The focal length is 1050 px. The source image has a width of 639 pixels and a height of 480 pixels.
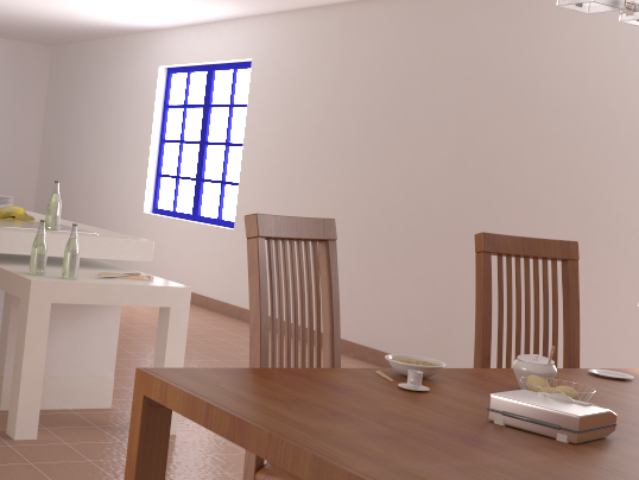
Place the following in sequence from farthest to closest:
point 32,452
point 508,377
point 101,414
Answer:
point 101,414, point 32,452, point 508,377

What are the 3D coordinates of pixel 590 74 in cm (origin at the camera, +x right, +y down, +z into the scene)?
(146, -90, 585)

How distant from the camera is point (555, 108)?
604 cm

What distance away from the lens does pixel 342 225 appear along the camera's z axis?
7.56 metres

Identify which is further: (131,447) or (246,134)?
(246,134)

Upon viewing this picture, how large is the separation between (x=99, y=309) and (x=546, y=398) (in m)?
3.15

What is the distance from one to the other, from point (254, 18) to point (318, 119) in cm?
136

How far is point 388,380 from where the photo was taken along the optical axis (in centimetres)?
232

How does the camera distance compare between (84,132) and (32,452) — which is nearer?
(32,452)

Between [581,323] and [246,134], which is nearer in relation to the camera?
[581,323]

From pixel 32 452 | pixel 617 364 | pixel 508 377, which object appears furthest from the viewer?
pixel 617 364

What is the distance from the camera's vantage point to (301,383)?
2.16 meters

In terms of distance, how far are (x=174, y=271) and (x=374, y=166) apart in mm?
2938

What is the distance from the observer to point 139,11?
899 cm

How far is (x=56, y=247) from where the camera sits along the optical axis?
15.4 feet

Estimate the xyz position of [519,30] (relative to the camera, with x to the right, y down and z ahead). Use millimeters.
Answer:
(1171, -1235, 6282)

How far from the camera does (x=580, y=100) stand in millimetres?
5897

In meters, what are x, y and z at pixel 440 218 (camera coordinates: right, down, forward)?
(0.75, -0.14, 6.75)

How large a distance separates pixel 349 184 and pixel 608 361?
2460 millimetres

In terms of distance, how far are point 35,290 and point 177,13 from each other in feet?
17.2

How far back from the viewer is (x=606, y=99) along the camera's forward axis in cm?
576

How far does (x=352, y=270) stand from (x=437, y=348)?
101 centimetres

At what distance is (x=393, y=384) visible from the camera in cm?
228
